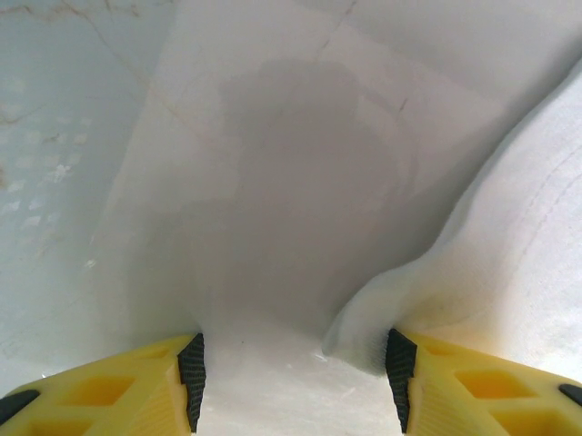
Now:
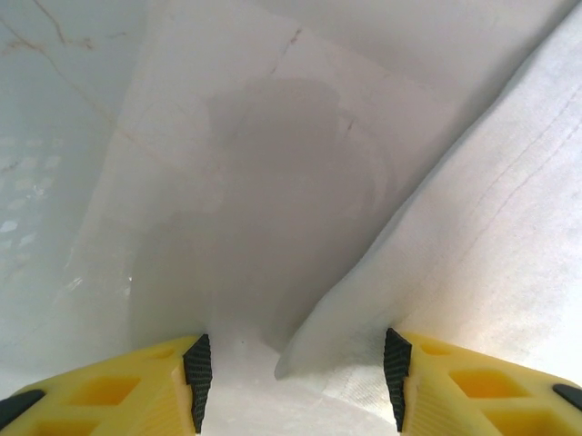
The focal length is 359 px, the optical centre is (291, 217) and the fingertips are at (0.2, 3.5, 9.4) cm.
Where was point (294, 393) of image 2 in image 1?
[326, 381]
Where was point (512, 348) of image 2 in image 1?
[558, 345]
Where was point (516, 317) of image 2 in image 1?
[565, 314]
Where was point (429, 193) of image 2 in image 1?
[493, 181]
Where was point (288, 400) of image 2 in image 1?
[320, 387]
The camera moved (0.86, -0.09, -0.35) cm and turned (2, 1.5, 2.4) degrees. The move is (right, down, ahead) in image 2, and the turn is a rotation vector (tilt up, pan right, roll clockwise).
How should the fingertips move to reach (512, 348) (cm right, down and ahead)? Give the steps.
Same point in image 1: (558, 345)
Lens distortion: small
Corrected for the turn = (558, 345) rotated by (-2, -1.5, -2.4) degrees = (552, 346)
Shift in x = 552 - 512 = 40 px
Pixels from centre = 552 - 291 = 261 px
Depth = (focal length × move right - pixels from centre × move ahead) / shift = (359 × 0.86 - 261 × (-0.35)) / 40 = (308.74 - (-91.35)) / 40 = 400.09 / 40 = 10.0 cm
Right of the camera = (x - centre x) × depth / focal length = (512 - 291) × 10.0 / 359 = 6.2 cm
Down from the camera = (y - centre y) × depth / focal length = (348 - 217) × 10.0 / 359 = 3.6 cm
From the fingertips = (right, down, depth) - fingertips = (6.2, 3.6, 10.0) - (0.2, 3.5, 9.4) = (6.0, 0.1, 0.6) cm
Would the fingertips close on that exact spot? no
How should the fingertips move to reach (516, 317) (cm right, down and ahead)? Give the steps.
Same point in image 1: (565, 314)
Lens distortion: small
Corrected for the turn = (565, 314) rotated by (-2, -1.5, -2.4) degrees = (557, 314)
Shift in x = 557 - 516 = 41 px
Pixels from centre = 557 - 291 = 266 px
Depth = (focal length × move right - pixels from centre × move ahead) / shift = (359 × 0.86 - 266 × (-0.35)) / 41 = (308.74 - (-93.1)) / 41 = 401.84 / 41 = 9.8 cm
Right of the camera = (x - centre x) × depth / focal length = (516 - 291) × 9.8 / 359 = 6.1 cm
Down from the camera = (y - centre y) × depth / focal length = (317 - 217) × 9.8 / 359 = 2.7 cm
From the fingertips = (right, down, depth) - fingertips = (6.1, 2.7, 9.8) - (0.2, 3.5, 9.4) = (5.9, -0.8, 0.4) cm
Would the fingertips close on that exact spot? no
